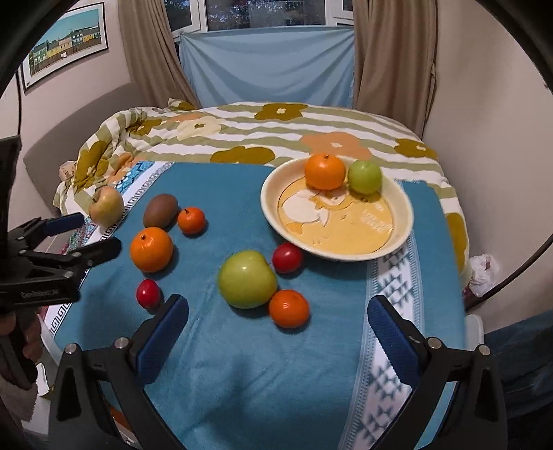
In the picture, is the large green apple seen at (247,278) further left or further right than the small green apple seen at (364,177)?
left

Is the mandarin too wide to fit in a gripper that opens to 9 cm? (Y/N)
N

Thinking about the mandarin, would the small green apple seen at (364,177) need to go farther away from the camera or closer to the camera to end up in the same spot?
closer

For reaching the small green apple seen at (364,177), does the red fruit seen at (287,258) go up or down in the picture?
up

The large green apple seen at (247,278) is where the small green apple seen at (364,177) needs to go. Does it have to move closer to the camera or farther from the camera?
closer

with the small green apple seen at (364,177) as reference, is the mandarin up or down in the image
down

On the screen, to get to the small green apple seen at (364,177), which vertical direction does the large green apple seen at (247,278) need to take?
up

